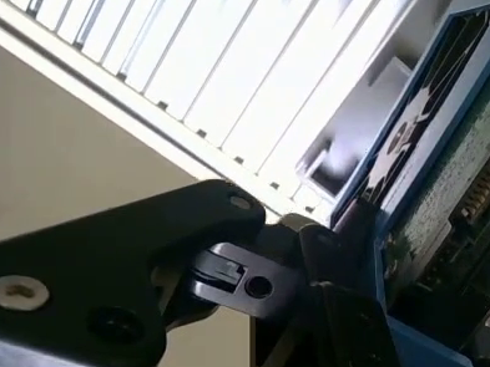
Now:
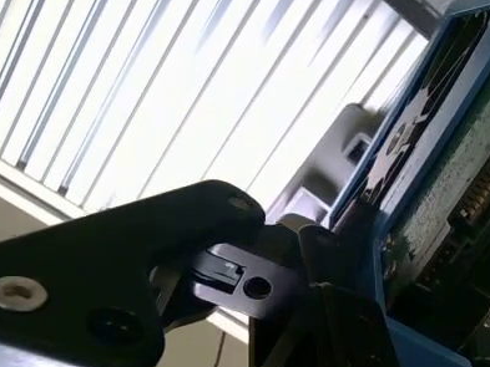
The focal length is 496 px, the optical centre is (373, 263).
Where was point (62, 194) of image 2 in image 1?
[121, 84]
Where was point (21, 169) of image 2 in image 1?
[78, 54]
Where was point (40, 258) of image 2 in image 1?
on the gripper
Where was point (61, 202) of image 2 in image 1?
[120, 92]
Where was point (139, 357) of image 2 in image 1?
on the gripper
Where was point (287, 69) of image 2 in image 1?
out of view
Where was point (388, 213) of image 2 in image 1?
moved
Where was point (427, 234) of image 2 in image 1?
moved
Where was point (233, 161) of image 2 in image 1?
[312, 41]
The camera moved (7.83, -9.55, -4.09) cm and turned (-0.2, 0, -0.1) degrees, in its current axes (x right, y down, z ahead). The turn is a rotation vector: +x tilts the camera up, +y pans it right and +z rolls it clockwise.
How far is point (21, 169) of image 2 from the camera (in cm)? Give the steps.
Match in image 1: (78, 54)
Lens distortion: too large to triangulate
Estimated depth ~ 46.8 cm
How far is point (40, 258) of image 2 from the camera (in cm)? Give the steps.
Match in image 1: it moves with the camera, so can't triangulate
Estimated depth ~ 7.3 cm
